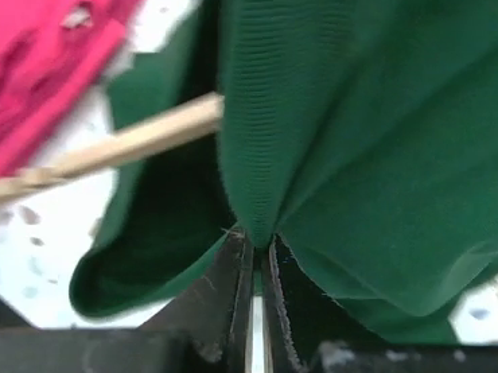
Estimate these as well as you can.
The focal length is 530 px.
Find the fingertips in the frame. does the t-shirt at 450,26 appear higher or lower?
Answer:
higher
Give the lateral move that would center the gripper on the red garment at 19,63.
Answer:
7.6in left
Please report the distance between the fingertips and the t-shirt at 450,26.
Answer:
3.0in
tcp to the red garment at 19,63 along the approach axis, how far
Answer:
10.2in
